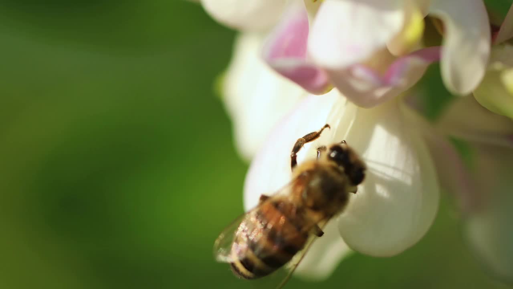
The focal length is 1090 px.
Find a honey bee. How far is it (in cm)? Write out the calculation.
Pixel: (292, 212)
Edge pixels: (234, 272), (352, 150)
Apparent span = √((352 − 234)² + (272 − 150)²) = 170 px
Actual span ≈ 1.2 cm
Distance = focal length × actual span / apparent span = 1090 × 1.2 / 170 = 7.7 cm
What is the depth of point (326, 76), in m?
0.071
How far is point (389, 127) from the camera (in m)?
0.079
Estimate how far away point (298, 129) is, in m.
0.081
